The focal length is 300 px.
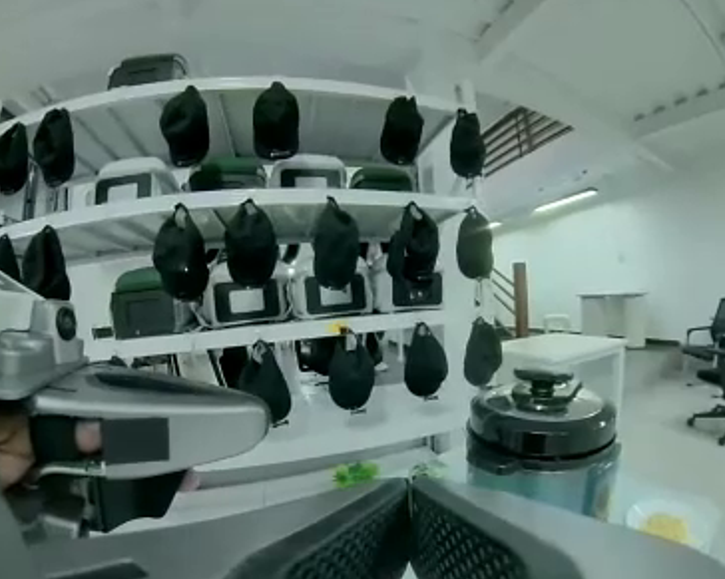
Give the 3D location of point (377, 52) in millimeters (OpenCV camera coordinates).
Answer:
(50, -1525, 1711)

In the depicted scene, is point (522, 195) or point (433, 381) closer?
point (433, 381)

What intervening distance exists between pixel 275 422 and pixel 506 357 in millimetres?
1260

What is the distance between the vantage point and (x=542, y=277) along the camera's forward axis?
4.614m

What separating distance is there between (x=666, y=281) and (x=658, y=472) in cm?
293.8

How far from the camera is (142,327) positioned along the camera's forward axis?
954 millimetres

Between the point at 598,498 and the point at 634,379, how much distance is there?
3.567 metres

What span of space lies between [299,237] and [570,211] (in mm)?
4596

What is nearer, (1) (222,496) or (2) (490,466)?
(2) (490,466)

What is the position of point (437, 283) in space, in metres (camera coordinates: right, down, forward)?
(0.321, -0.030, 1.276)

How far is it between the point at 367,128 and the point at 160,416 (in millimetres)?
1430

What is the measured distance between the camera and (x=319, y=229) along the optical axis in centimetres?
89.7

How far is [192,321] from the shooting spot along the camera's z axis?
103.4 centimetres

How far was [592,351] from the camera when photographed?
1344mm

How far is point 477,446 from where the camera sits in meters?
0.391

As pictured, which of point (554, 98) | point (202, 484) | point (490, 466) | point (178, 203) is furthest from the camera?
point (554, 98)

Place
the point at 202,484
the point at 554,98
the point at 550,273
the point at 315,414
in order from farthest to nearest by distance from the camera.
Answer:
1. the point at 550,273
2. the point at 554,98
3. the point at 202,484
4. the point at 315,414

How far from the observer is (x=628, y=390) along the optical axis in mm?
2247

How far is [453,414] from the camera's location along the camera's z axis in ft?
3.569

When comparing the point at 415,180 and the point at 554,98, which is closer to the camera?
the point at 415,180

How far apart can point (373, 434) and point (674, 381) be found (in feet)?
11.820

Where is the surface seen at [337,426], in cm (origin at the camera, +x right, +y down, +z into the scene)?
(-10.3, 51.0, 105.6)

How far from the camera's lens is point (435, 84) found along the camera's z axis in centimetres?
172.0
